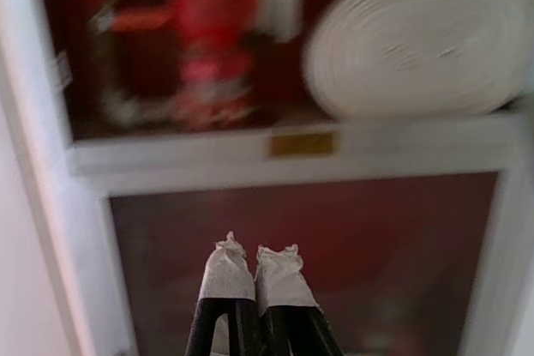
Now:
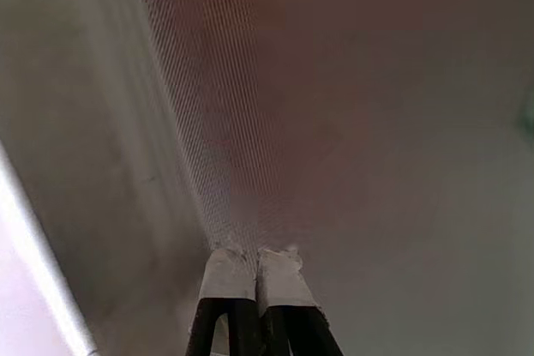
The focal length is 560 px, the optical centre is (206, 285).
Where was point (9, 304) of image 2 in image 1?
out of view
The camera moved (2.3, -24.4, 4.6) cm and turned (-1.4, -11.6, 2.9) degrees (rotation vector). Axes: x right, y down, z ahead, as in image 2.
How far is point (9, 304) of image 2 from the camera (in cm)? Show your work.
Match in image 1: out of view, so can't triangulate
Depth by eye ≈ 104.4 cm
